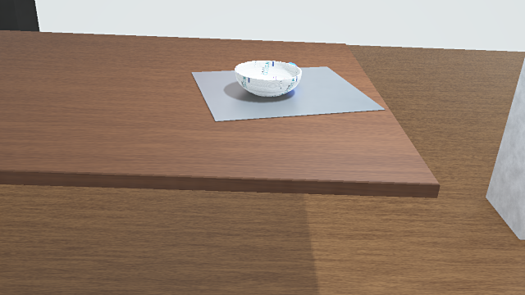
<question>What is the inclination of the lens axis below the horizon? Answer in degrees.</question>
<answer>26</answer>
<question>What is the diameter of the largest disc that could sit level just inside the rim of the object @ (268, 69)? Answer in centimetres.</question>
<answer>15.3</answer>
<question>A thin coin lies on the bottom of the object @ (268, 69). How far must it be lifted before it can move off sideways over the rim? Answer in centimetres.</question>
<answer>4.8</answer>
